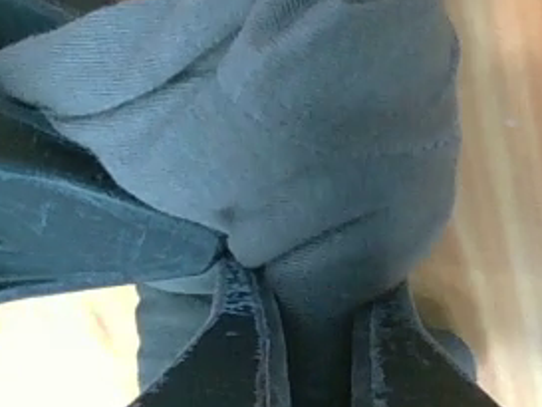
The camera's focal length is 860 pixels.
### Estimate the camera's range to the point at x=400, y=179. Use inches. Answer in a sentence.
From the viewpoint of this photo, the point at x=400, y=179 is 4.5 inches away.

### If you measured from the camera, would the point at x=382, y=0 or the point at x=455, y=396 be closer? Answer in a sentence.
Of the point at x=382, y=0 and the point at x=455, y=396, the camera is closer to the point at x=455, y=396.

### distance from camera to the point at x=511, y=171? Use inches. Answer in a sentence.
Relative to the camera, the point at x=511, y=171 sits at a depth of 5.0 inches.

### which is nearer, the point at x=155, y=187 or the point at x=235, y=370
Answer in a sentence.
From the camera's viewpoint, the closer of the point at x=155, y=187 and the point at x=235, y=370 is the point at x=235, y=370.

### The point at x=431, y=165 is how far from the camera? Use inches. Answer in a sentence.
In camera coordinates, the point at x=431, y=165 has a depth of 4.6 inches.

